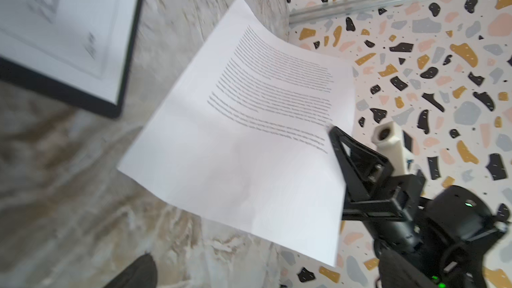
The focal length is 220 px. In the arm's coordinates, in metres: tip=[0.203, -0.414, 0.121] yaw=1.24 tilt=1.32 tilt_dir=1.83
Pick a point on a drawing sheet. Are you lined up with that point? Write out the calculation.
Drawing sheet: at (231, 152)
Where the gripper would land if lowered vertically: (82, 245)
Error right in the picture ~ 0.105 m
Error up in the picture ~ 0.053 m
Picture right, in the arm's axes = (cos(yaw), sin(yaw)) = (cos(1.24), sin(1.24)) = (0.325, 0.946)
Picture up, in the arm's axes = (-sin(yaw), cos(yaw)) = (-0.946, 0.325)
Move = error right * picture right + error up * picture up = 0.105 * (0.325, 0.946) + 0.053 * (-0.946, 0.325) = (-0.016, 0.117) m
Target = tip + move = (0.203, -0.414) + (-0.016, 0.117) = (0.187, -0.297) m
Distance to move = sqrt((-0.016)**2 + 0.117**2) = 0.118 m
Lined up (within 0.02 m)? 0.118 >= 0.02, so no
